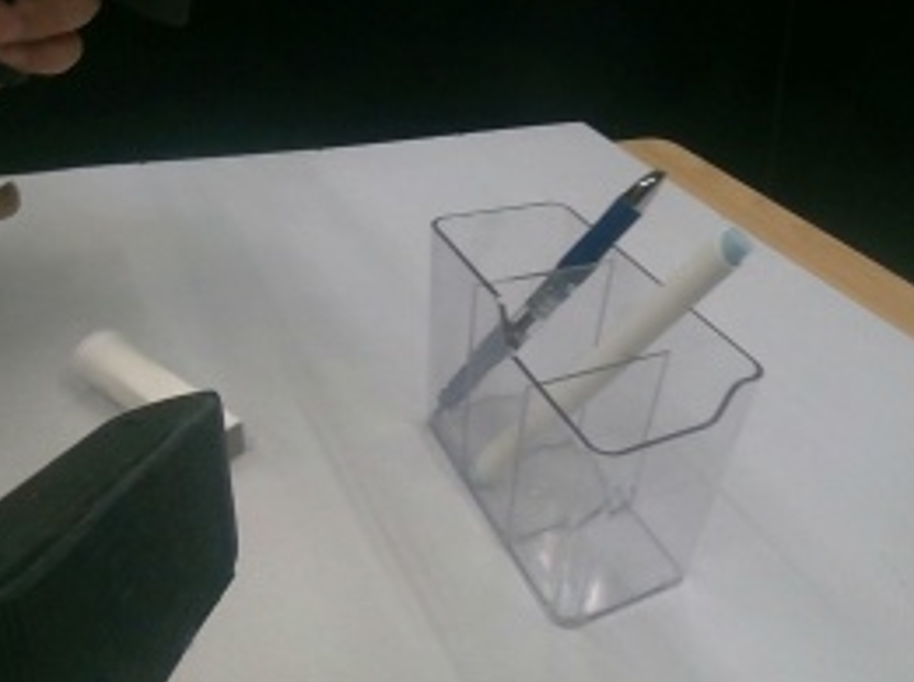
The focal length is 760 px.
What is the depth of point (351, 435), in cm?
34.3
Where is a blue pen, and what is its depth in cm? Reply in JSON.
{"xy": [576, 267], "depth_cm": 28.8}
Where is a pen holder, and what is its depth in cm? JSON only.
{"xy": [590, 473], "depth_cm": 22.4}
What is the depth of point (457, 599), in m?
0.278
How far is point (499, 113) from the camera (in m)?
1.167
